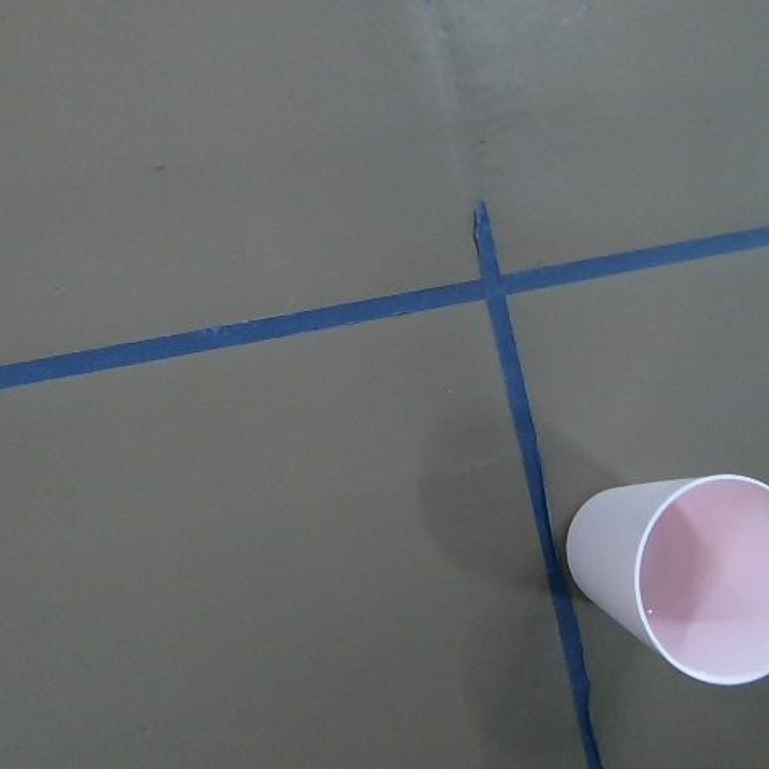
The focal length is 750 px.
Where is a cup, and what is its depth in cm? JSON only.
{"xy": [704, 564], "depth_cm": 34.7}
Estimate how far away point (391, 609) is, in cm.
34.2
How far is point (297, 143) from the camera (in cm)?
35.2
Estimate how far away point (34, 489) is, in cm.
32.2
